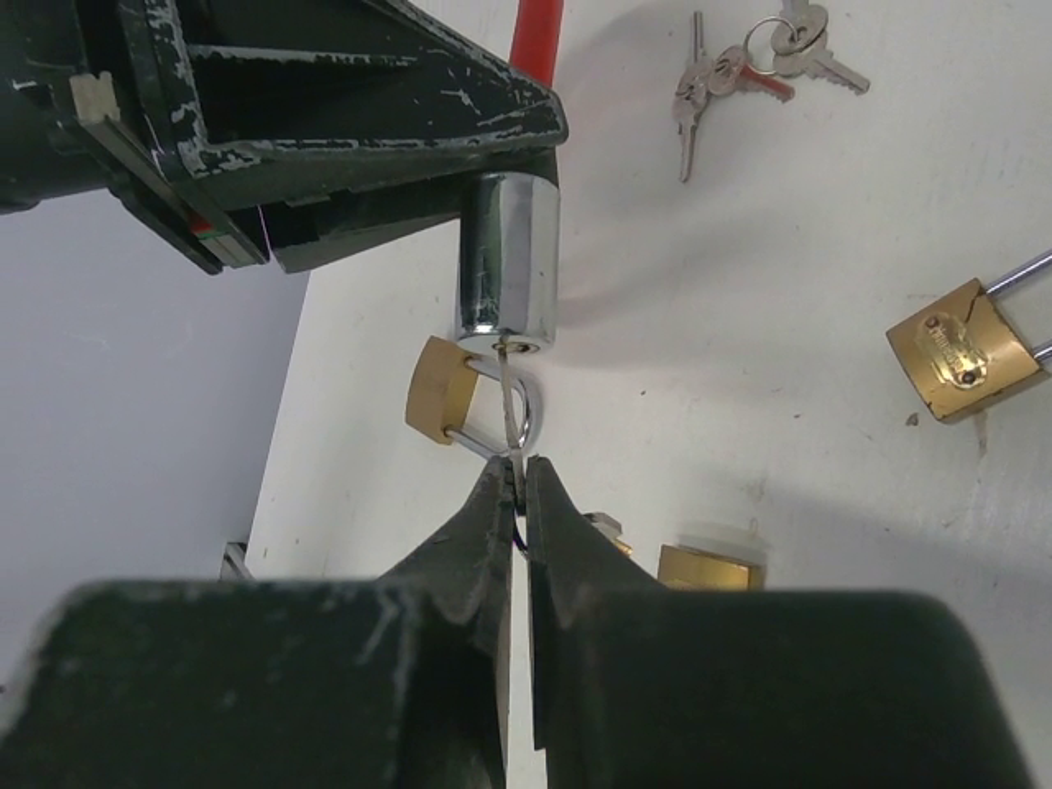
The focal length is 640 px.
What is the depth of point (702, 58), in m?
0.271
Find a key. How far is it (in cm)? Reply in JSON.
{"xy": [816, 61], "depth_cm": 22.6}
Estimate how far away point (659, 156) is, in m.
0.282
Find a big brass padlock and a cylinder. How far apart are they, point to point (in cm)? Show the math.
Big brass padlock: pixel (962, 354), depth ~ 16.3 cm
Cylinder: pixel (510, 222), depth ~ 15.2 cm
Difference across the image ~ 12.0 cm
Depth difference = 16.3 - 15.2 = 1.1 cm
Straight-line distance = sqrt(difference across the image**2 + depth difference**2) = sqrt(12.0**2 + 1.1**2) = 12.1 cm
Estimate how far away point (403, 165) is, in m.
0.140
